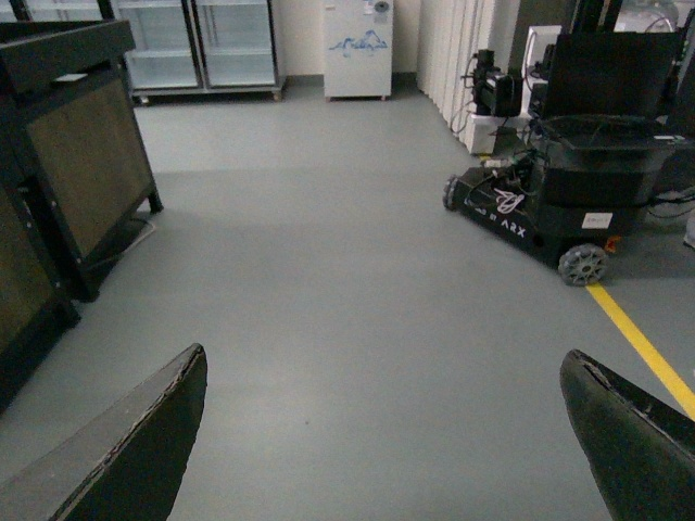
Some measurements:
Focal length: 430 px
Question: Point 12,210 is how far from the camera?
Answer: 1015 millimeters

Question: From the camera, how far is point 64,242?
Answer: 1197 millimeters

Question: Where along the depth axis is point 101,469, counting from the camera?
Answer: 64 millimeters

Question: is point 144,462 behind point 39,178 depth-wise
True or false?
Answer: false

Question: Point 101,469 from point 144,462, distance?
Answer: 11 millimeters

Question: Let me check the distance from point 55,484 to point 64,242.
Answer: 1365 millimeters

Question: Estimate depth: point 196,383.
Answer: 92 millimeters

